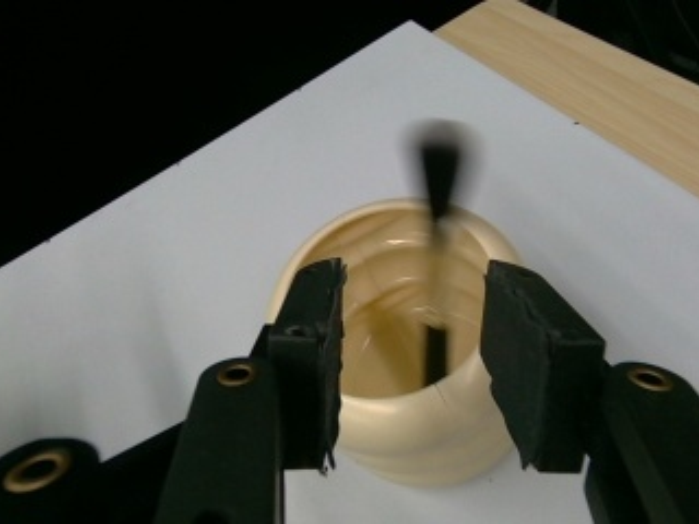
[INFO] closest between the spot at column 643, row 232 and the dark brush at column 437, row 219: the dark brush at column 437, row 219
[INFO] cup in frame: yes
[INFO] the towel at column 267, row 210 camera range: not in this picture
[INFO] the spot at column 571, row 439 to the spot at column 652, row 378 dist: 15 mm
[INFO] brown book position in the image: brown book not visible
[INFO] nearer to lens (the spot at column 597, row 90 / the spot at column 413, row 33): the spot at column 597, row 90
